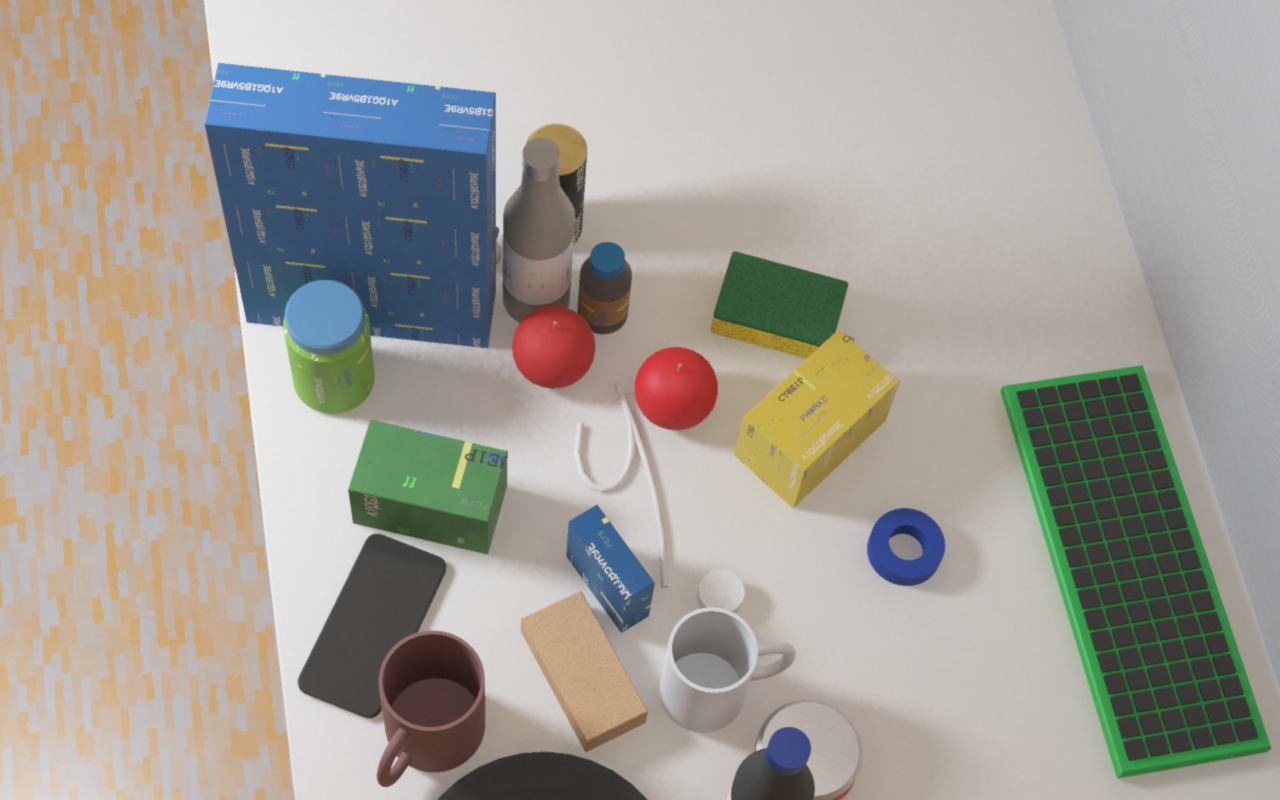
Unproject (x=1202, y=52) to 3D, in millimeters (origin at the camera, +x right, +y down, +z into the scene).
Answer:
(463, -286, 1762)

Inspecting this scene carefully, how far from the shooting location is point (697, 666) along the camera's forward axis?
175.4 centimetres

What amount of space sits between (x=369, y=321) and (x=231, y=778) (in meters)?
0.742

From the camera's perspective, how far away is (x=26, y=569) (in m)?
2.467

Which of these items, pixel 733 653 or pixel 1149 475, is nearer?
pixel 733 653

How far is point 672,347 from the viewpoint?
6.005 feet

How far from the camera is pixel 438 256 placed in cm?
174.7

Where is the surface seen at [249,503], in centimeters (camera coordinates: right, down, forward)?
(-46.0, 12.2, 252.2)

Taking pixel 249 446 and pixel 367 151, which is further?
pixel 249 446

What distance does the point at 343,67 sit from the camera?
2008mm

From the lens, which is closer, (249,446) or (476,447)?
(476,447)

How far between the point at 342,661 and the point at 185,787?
0.715 m

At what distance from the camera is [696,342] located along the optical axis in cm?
189.6

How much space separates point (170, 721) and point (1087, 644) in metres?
1.103

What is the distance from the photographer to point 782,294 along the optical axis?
6.185 ft

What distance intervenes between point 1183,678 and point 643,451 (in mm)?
487

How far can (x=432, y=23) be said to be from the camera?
6.682 feet

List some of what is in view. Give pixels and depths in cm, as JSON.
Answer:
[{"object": "mug", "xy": [714, 663], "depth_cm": 175.6}, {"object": "bottle", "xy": [605, 288], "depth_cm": 183.0}]
